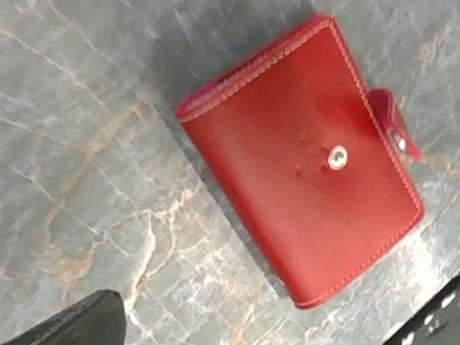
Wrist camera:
the wallet camera range (inches) ... 9.5
the wallet physical width (inches) ... 3.2
